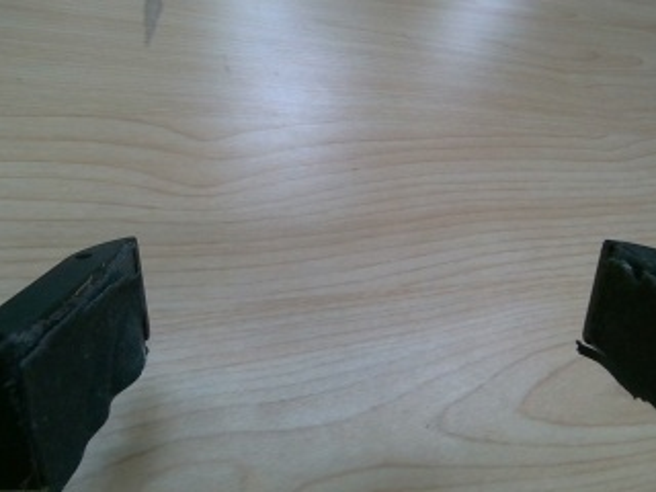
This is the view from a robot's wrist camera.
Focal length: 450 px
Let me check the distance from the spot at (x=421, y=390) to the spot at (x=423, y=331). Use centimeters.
Looks like 2.0 centimetres.
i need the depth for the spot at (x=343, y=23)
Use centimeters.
Roughly 25.7 centimetres from the viewpoint.
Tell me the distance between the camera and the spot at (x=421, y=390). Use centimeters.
The spot at (x=421, y=390) sits about 12.7 centimetres away.
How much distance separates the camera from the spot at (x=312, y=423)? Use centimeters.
It's roughly 11.4 centimetres from the lens.
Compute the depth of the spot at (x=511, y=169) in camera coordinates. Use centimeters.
It's roughly 20.7 centimetres from the lens.
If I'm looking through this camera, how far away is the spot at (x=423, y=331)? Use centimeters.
14.0 centimetres or so.
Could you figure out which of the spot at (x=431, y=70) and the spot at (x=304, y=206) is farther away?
Looks like the spot at (x=431, y=70).
